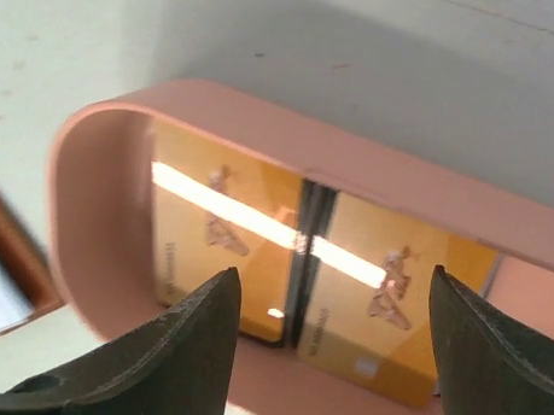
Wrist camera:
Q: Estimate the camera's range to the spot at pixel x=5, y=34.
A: 21.5 centimetres
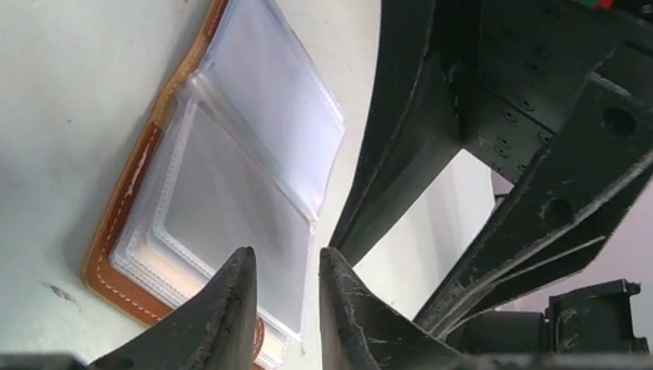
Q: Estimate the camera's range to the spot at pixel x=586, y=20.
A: 13.1 centimetres
